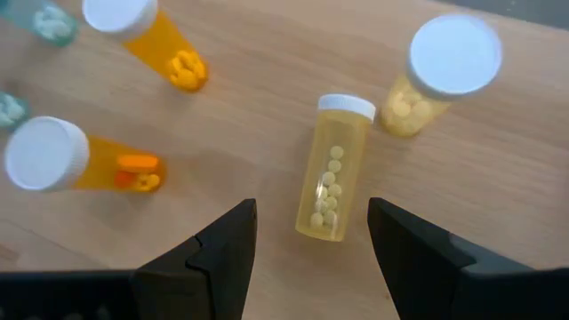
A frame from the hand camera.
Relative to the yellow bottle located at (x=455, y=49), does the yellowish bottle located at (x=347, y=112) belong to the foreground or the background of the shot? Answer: The background
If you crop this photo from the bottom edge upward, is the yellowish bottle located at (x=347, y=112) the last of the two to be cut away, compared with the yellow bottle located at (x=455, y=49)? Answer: No
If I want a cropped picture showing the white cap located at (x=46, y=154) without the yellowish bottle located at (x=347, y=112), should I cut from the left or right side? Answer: Right
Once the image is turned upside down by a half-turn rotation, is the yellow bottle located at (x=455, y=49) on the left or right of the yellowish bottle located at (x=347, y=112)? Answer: Left
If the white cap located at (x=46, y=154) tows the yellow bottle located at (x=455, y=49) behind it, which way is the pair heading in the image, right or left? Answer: Left
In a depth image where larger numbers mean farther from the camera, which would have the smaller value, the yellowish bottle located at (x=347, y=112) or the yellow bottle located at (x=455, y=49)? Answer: The yellow bottle
